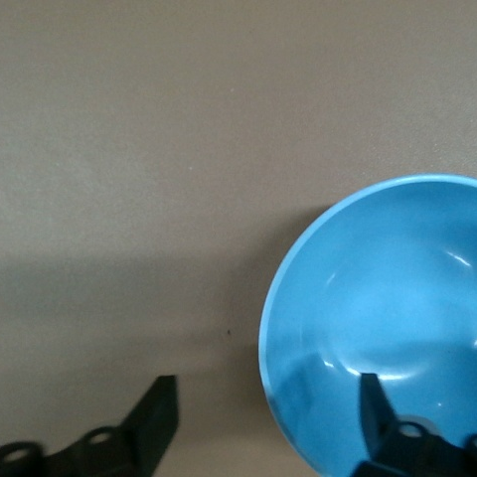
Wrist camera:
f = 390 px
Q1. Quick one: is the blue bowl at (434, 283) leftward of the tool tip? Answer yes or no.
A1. No

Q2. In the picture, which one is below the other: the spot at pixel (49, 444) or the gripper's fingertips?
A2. The spot at pixel (49, 444)

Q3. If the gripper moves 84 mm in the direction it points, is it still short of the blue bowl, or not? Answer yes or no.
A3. No

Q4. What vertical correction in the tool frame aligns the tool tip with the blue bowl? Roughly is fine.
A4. Up by 39 mm

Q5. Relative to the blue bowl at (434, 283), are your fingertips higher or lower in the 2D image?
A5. Lower

